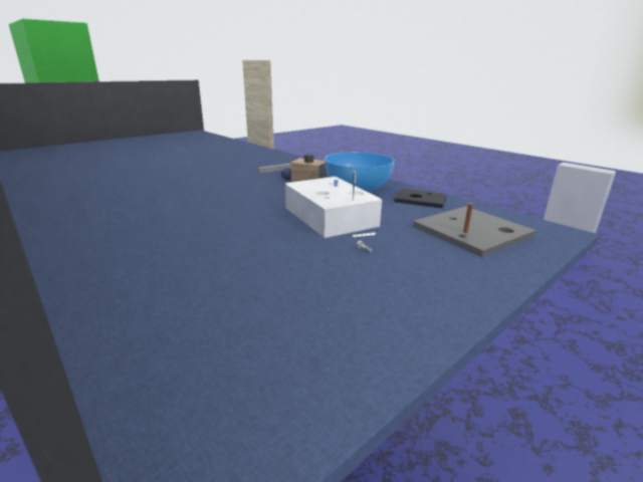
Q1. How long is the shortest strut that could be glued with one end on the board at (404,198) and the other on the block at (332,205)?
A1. 13.6 cm

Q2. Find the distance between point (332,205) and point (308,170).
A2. 37.2 cm

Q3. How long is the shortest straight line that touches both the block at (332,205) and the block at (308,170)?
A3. 13.1 cm

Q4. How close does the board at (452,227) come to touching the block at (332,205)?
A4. 7.7 cm

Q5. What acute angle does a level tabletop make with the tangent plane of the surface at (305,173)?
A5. 90 deg

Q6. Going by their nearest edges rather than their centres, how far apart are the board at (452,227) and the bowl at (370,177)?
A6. 22.1 cm

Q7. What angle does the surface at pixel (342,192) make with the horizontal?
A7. 1 deg

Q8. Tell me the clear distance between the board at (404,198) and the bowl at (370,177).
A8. 4.7 cm

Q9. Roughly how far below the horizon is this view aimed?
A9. 25 deg

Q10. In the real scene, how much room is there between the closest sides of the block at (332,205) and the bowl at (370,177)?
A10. 4.5 cm

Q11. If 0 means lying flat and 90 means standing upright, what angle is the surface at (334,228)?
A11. 90 deg

